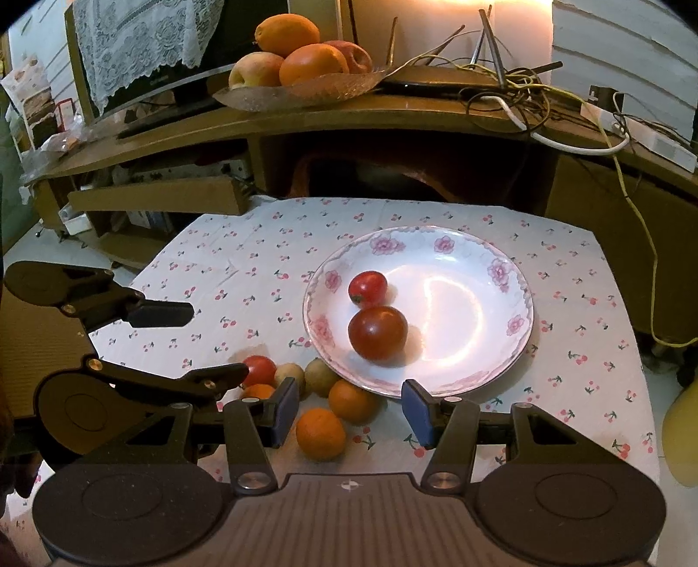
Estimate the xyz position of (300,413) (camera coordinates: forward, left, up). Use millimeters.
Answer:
(221, 37, -76)

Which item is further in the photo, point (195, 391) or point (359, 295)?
point (359, 295)

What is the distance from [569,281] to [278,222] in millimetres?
349

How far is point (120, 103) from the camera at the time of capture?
589mm

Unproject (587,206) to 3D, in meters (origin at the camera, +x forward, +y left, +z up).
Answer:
(0.312, -0.294, 0.126)

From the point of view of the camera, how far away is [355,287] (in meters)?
0.263

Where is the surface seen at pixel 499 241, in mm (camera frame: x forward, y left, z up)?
(321, -159, 71)

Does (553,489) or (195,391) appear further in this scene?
(195,391)

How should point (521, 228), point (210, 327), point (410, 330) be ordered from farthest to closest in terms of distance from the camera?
1. point (521, 228)
2. point (210, 327)
3. point (410, 330)

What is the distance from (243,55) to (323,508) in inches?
27.51

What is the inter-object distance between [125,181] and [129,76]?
35.1 cm

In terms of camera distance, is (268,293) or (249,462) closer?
(249,462)

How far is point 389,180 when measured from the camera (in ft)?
1.504

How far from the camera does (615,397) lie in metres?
0.182

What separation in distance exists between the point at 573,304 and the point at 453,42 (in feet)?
2.004

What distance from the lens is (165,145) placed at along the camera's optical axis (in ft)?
1.248

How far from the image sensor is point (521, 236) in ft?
1.055

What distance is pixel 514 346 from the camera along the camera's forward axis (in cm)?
19.9

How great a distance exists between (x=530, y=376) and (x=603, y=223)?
0.266 metres

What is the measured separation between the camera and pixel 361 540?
0.136 ft

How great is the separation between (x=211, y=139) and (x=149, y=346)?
0.284 m

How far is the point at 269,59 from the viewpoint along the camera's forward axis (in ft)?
1.020

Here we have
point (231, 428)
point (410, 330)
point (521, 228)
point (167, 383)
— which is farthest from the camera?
point (521, 228)
